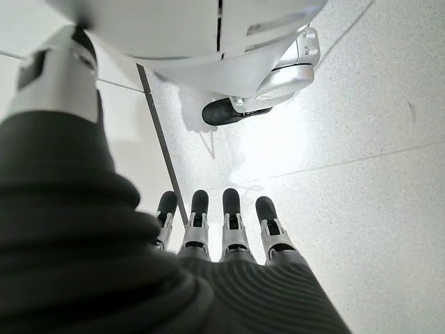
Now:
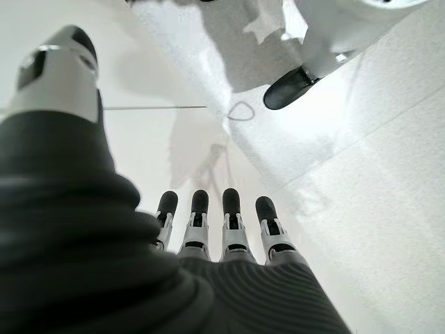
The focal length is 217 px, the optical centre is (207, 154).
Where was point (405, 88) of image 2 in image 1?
[312, 153]
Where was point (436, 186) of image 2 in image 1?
[305, 240]
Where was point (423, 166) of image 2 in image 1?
[301, 220]
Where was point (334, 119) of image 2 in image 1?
[251, 154]
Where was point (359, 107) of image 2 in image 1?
[273, 152]
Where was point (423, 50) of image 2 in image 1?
[337, 128]
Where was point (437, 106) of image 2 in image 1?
[329, 178]
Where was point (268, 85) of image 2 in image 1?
[212, 100]
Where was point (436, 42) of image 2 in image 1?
[349, 126]
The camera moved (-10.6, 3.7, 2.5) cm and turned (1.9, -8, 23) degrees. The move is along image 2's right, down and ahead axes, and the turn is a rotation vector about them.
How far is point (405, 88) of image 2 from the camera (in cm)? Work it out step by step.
Match in image 1: (312, 153)
Lens distortion: too large to triangulate
Estimated depth ≈ 45.9 cm
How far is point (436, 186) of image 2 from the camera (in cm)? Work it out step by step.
Match in image 1: (305, 240)
Lens distortion: too large to triangulate
Estimated depth ≈ 48.6 cm
